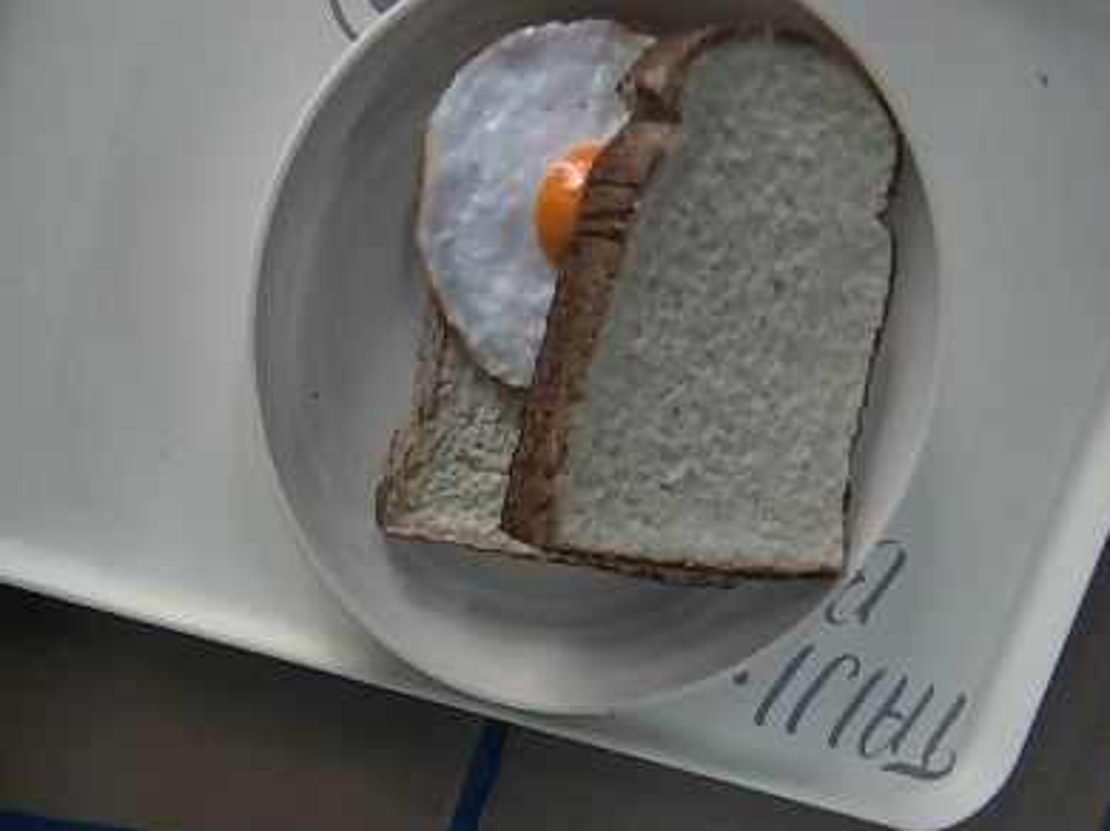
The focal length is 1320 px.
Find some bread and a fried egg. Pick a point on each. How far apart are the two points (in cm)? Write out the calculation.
Bread: pixel (715, 320), depth ≈ 30.7 cm
Fried egg: pixel (519, 126), depth ≈ 31.8 cm
Offset in the image plane ≈ 6.6 cm
Depth offset = 31.8 - 30.7 = 1.1 cm
Distance = sqrt(offset in the image plane^2 + depth offset^2) = sqrt(6.6^2 + 1.1^2) = 6.7 cm
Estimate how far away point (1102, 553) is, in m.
0.437
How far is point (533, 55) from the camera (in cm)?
31.4
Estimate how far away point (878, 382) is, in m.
0.344
